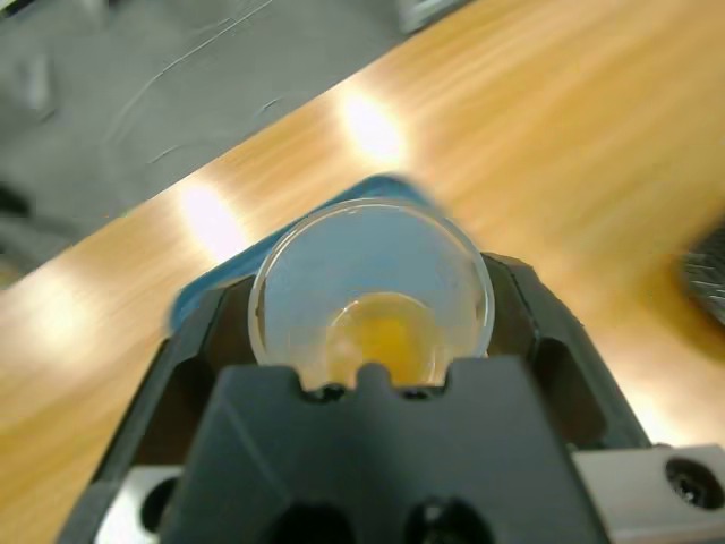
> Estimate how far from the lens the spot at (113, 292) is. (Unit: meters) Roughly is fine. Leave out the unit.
0.31
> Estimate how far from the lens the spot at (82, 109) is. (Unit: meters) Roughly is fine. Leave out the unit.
1.84
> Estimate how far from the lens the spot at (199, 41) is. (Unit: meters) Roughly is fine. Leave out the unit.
1.86
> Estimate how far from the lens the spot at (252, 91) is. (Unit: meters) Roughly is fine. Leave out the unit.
1.61
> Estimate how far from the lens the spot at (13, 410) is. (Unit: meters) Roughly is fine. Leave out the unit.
0.28
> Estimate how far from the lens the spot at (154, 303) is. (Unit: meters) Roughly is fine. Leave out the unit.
0.29
